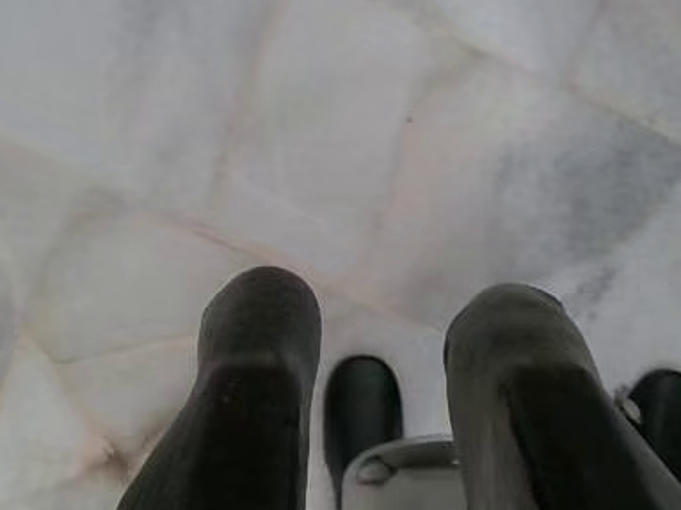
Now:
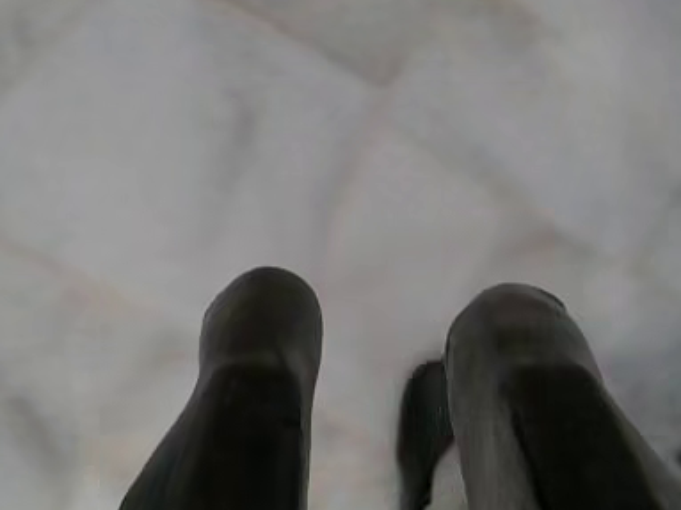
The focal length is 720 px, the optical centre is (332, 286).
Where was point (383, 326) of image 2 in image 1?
[321, 165]
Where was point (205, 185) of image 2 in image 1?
[121, 30]
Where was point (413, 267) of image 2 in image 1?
[346, 102]
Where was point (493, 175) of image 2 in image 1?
[416, 1]
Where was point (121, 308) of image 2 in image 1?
[43, 165]
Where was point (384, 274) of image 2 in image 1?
[317, 112]
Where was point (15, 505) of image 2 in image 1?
out of view
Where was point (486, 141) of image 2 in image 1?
out of view
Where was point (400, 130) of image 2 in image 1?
out of view
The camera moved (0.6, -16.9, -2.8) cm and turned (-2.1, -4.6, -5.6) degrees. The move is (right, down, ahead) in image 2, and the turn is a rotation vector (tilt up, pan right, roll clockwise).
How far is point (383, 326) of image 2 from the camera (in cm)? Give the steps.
In image 1: (321, 165)
Lens distortion: small
Without the rotation = (321, 165) rotated by (2.1, 4.6, 5.6) degrees = (392, 140)
Parallax in y = 140 - 326 = -186 px
Pixels from centre = 140 - 286 = -146 px
Depth = (focal length * move down - pixels from centre * move ahead) / parallax = (720 * (-16.9) - (-146) * (-2.8)) / (-186) = (-12168 - 408.8) / (-186) = -12576.8 / (-186) = 67.6 cm
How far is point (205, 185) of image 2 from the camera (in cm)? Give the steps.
In image 1: (121, 30)
Lens distortion: small
Without the rotation = (121, 30) rotated by (2.1, 4.6, 5.6) degrees = (207, -12)
Parallax in y = -12 - 185 = -197 px
Pixels from centre = -12 - 286 = -298 px
Depth = (focal length * move down - pixels from centre * move ahead) / parallax = (720 * (-16.9) - (-298) * (-2.8)) / (-197) = (-12168 - 834.4) / (-197) = -13002.4 / (-197) = 66.0 cm
